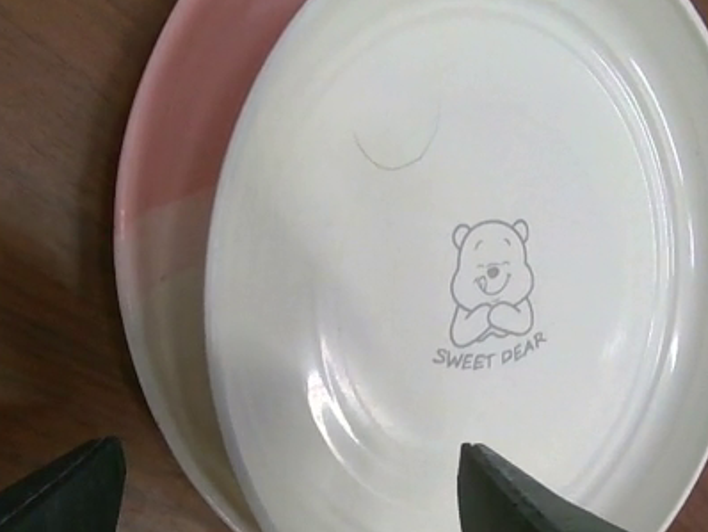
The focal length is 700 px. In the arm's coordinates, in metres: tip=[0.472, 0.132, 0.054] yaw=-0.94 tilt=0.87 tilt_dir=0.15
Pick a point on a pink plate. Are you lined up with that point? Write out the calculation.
Pink plate: pixel (241, 0)
Where the gripper would land, going straight down: (252, 441)
Offset right in the picture ≈ 0.000 m
Offset up in the picture ≈ 0.102 m
Picture right, in the arm's axes = (cos(yaw), sin(yaw)) = (cos(-0.94), sin(-0.94)) = (0.590, -0.808)
Picture up, in the arm's axes = (-sin(yaw), cos(yaw)) = (0.808, 0.590)
Move = offset right × picture right + offset up × picture up = 0.000 × (0.590, -0.808) + 0.102 × (0.808, 0.590) = (0.082, 0.060) m
New position = tip + move = (0.472, 0.132) + (0.082, 0.060) = (0.554, 0.192) m
Distance to move = √(0.082² + 0.060²) = 0.102 m
Lined up (within 0.02 m)? 0.102 ≥ 0.02, so no
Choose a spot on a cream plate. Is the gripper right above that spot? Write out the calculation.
Cream plate: pixel (482, 233)
Where the gripper would land, going straight down: (252, 441)
Offset right in the picture ≈ 0.076 m
Offset up in the picture ≈ 0.051 m
Picture right, in the arm's axes = (cos(yaw), sin(yaw)) = (cos(-0.94), sin(-0.94)) = (0.590, -0.808)
Picture up, in the arm's axes = (-sin(yaw), cos(yaw)) = (0.808, 0.590)
Move = offset right × picture right + offset up × picture up = 0.076 × (0.590, -0.808) + 0.051 × (0.808, 0.590) = (0.086, -0.031) m
New position = tip + move = (0.472, 0.132) + (0.086, -0.031) = (0.558, 0.101) m
Distance to move = √(0.086² + (-0.031)²) = 0.091 m
Lined up (within 0.02 m)? 0.091 ≥ 0.02, so no
